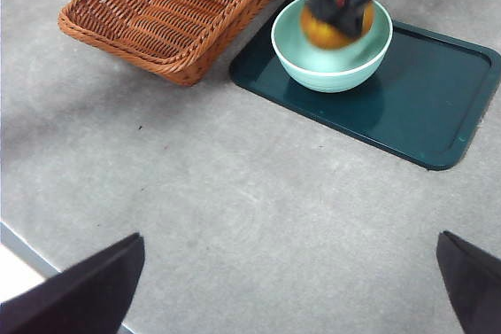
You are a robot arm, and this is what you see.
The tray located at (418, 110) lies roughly 12.3 inches from the fingertips.
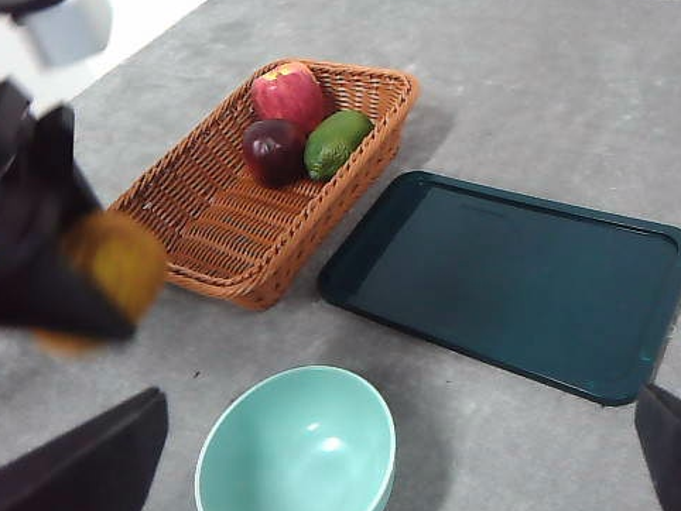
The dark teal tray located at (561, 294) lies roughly 14.4 inches from the fingertips.
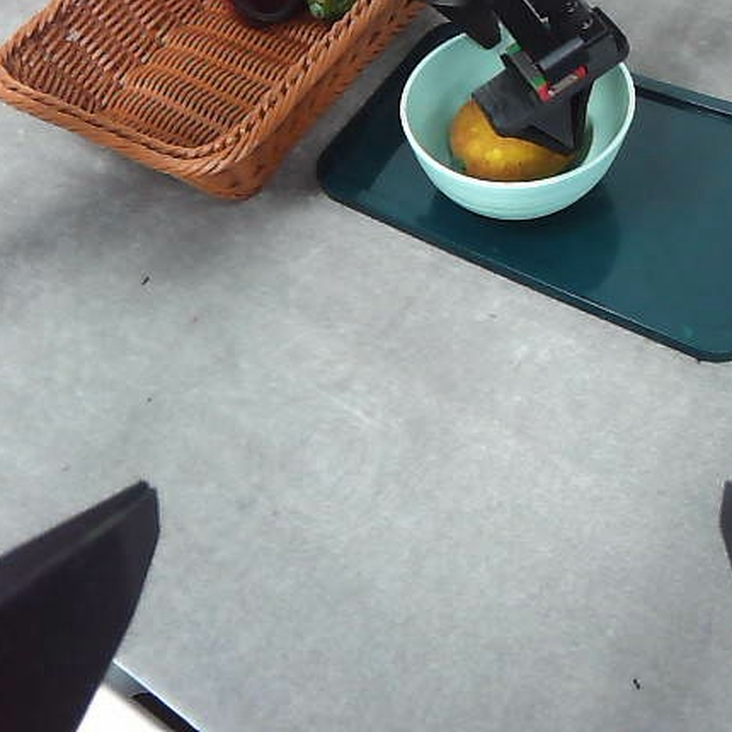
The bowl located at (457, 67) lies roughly 13.7 inches from the fingertips.
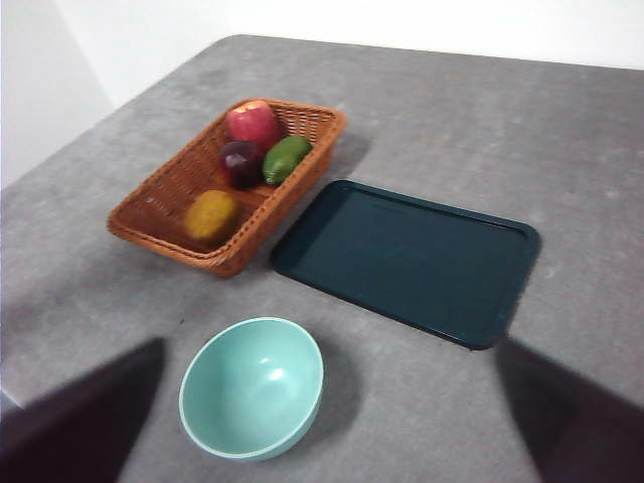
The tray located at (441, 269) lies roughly 14.5 inches from the fingertips.
